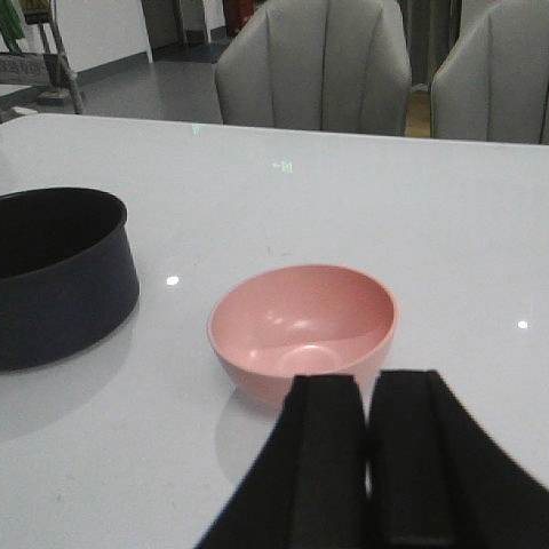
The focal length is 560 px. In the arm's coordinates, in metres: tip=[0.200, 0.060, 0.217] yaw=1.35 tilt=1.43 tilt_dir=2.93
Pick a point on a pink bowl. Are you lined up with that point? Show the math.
Pink bowl: pixel (302, 319)
Spot straight below the gripper: (367, 416)
Offset right in the image ≈ -0.059 m
Offset up in the image ≈ 0.290 m
Image right, in the arm's axes = (cos(yaw), sin(yaw)) = (cos(1.35), sin(1.35)) = (0.219, 0.976)
Image up, in the arm's axes = (-sin(yaw), cos(yaw)) = (-0.976, 0.219)
Move = offset right * image right + offset up * image up = -0.059 * (0.219, 0.976) + 0.290 * (-0.976, 0.219) = (-0.296, 0.006) m
Goal = tip + move = (0.200, 0.060) + (-0.296, 0.006) = (-0.096, 0.066) m
Distance to move = sqrt((-0.296)^2 + 0.006^2) = 0.296 m
Lined up (within 0.02 m)? 0.296 >= 0.02, so no
